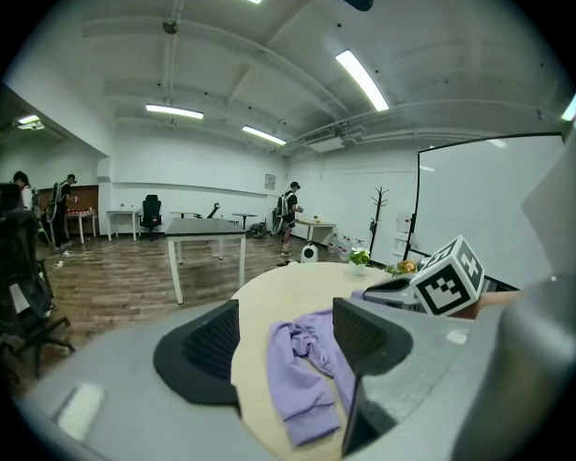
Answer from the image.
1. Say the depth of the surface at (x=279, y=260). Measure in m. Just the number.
2.80
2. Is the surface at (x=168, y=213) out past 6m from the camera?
No.
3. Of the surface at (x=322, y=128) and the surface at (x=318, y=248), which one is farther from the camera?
surface at (x=318, y=248)
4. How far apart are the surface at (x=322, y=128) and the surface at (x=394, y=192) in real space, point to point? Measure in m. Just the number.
2.08
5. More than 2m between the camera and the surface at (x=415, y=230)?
No.
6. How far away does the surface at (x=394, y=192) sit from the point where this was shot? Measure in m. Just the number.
2.49
